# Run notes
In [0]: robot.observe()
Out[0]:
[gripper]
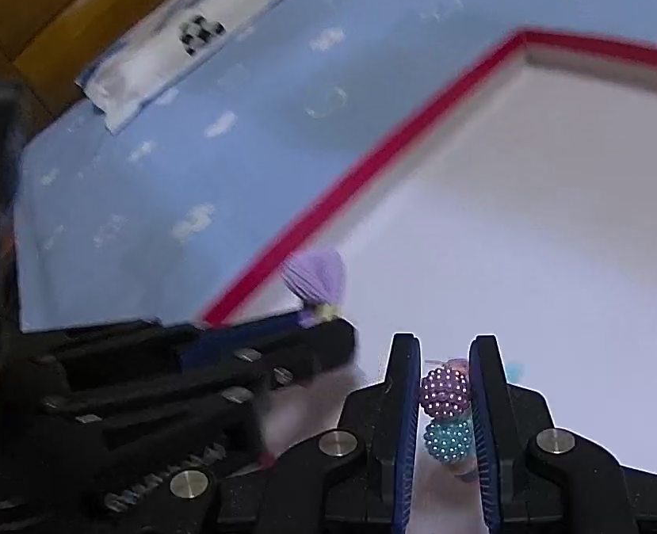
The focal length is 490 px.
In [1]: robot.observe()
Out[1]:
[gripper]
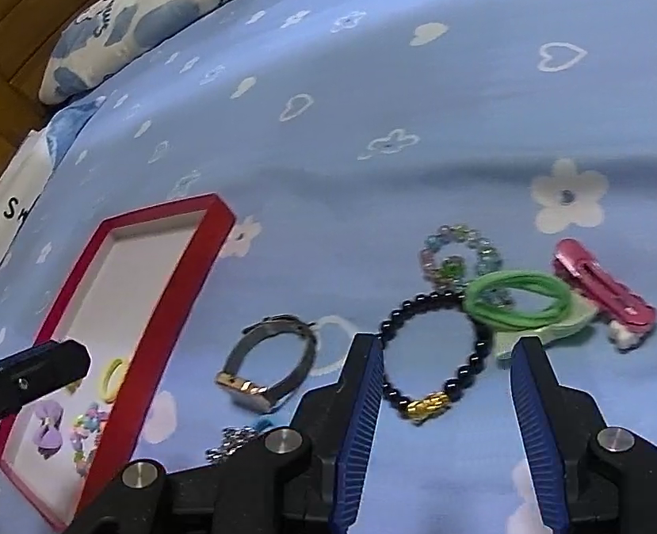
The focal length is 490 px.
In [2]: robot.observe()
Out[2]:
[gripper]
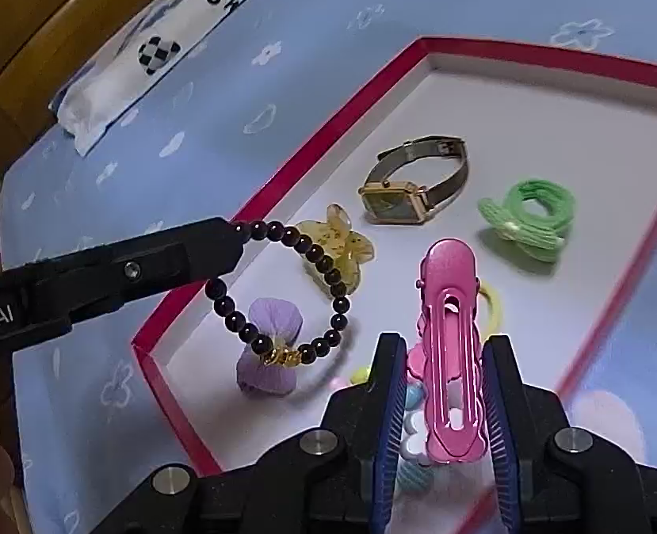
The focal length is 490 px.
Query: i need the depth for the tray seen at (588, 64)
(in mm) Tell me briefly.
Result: Close to 228 mm.
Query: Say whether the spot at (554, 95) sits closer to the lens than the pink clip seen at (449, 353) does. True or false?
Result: False
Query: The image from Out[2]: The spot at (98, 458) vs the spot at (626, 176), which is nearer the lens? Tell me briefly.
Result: The spot at (626, 176), I think.
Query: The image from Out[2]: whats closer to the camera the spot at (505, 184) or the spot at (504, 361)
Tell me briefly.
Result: Going with the spot at (504, 361).
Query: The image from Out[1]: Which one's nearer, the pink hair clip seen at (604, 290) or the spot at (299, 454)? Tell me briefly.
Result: The closer one is the spot at (299, 454).
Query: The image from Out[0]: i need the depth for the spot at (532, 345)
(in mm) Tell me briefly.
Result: The camera is 181 mm from the spot at (532, 345).
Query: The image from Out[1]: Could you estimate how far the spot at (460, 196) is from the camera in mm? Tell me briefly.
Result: 275 mm or so.
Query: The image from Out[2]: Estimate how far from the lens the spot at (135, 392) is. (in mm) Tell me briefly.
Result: It's 299 mm away.
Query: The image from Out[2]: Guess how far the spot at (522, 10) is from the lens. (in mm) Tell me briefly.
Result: 320 mm, roughly.
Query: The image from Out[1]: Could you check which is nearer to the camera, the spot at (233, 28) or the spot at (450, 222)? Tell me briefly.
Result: That would be the spot at (450, 222).
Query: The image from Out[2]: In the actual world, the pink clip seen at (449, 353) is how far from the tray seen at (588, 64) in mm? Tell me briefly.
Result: Somewhere around 206 mm.
